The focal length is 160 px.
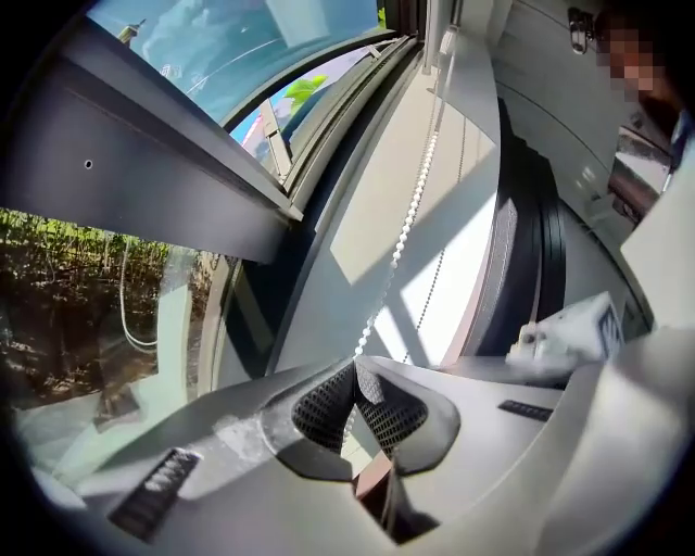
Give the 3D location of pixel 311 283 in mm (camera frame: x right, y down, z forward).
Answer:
(-62, 11, 258)

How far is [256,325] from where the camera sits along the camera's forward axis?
23.9 centimetres

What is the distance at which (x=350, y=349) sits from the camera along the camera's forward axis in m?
0.240

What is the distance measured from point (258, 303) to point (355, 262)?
0.166m

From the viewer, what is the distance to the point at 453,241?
22.2 cm

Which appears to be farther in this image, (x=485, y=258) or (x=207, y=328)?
(x=207, y=328)

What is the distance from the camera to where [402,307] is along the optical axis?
0.757 feet

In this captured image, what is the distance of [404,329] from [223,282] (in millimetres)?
326

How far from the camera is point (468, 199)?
21.9 centimetres

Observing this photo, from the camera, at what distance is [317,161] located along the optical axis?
19.6 cm

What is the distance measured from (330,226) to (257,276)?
14.2 centimetres

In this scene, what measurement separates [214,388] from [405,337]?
1.354 ft

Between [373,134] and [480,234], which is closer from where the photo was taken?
[480,234]

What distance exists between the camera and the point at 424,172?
23.4cm

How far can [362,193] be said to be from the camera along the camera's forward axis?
0.825 ft

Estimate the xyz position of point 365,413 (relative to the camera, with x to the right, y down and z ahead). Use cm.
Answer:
(1.0, 9.0, 8.9)

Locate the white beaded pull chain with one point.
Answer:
(411,217)
